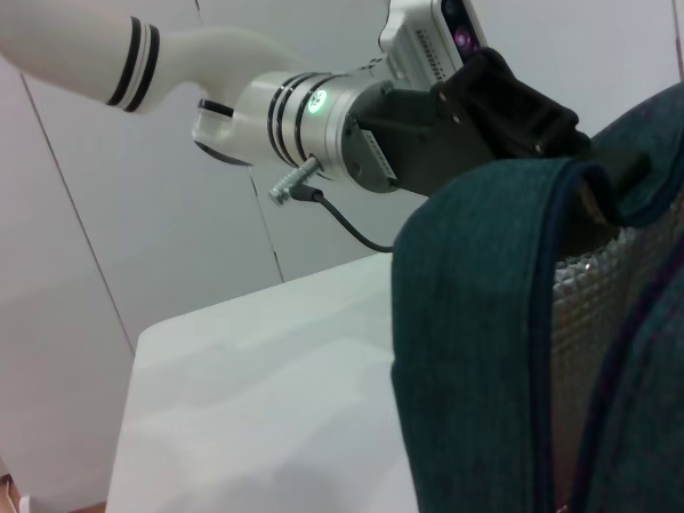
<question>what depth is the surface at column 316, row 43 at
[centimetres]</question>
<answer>138.4 centimetres</answer>
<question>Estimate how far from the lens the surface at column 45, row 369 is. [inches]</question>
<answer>61.1 inches</answer>
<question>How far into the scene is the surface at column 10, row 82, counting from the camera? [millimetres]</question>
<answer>1370 millimetres</answer>
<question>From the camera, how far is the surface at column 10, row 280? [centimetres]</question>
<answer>148.2 centimetres</answer>
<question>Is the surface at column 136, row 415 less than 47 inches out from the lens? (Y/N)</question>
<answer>Y</answer>
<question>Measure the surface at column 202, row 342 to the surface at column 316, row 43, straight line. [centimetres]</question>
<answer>89.4 centimetres</answer>
